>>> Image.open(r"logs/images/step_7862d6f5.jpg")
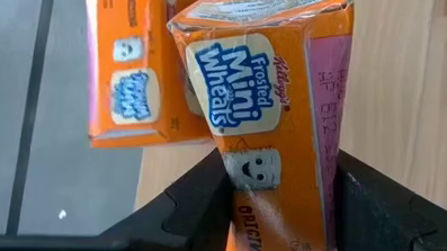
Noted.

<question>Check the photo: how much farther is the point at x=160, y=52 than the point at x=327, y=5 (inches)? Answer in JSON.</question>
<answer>{"estimate_in": 2.5}</answer>
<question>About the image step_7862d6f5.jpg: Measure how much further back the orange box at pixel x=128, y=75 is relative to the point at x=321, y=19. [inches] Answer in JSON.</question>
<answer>{"estimate_in": 2.9}</answer>
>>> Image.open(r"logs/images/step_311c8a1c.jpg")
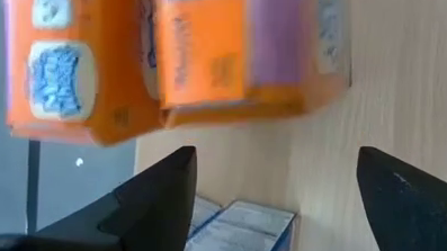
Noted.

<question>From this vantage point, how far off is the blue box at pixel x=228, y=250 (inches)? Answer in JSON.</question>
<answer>{"estimate_in": 6.7}</answer>
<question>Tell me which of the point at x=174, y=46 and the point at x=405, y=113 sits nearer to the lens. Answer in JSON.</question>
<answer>{"estimate": "point at x=174, y=46"}</answer>
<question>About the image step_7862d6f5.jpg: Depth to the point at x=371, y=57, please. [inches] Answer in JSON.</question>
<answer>{"estimate_in": 9.0}</answer>
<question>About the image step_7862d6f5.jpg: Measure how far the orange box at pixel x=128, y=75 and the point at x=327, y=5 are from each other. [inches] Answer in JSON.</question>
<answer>{"estimate_in": 3.6}</answer>
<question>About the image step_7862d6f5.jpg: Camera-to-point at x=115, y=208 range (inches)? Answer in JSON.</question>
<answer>{"estimate_in": 61.8}</answer>
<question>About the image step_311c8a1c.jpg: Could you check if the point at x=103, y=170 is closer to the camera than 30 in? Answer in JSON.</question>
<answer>{"estimate": false}</answer>
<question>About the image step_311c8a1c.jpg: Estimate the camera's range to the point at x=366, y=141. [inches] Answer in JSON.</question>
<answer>{"estimate_in": 7.4}</answer>
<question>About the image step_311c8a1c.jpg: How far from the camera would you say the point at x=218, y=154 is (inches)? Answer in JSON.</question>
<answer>{"estimate_in": 8.9}</answer>
